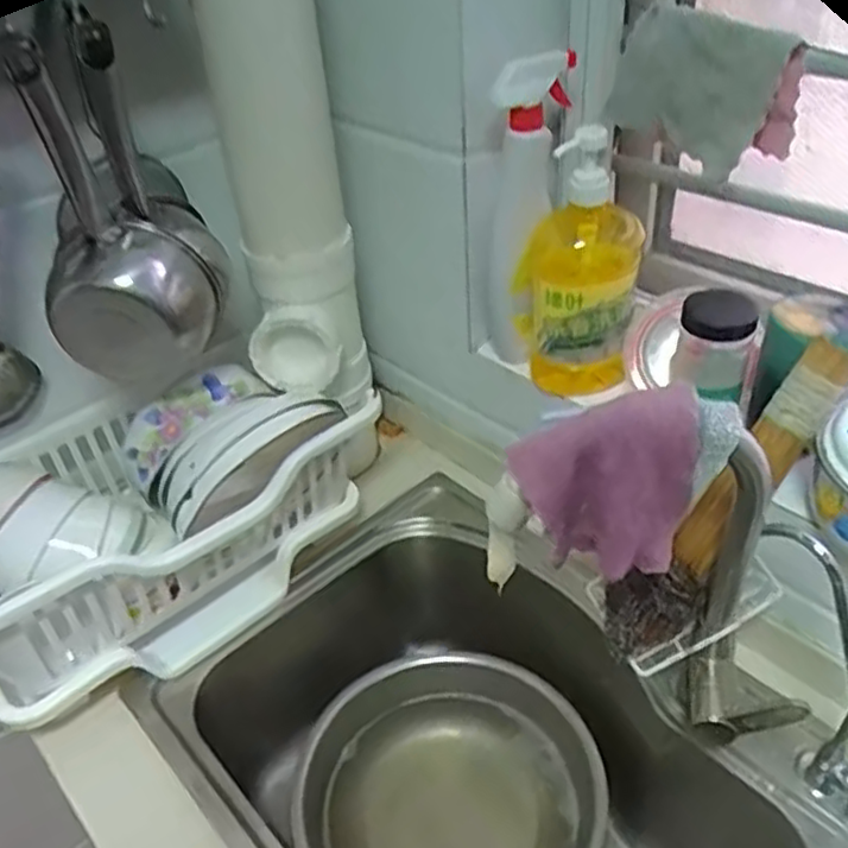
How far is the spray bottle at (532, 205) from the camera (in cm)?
78.7
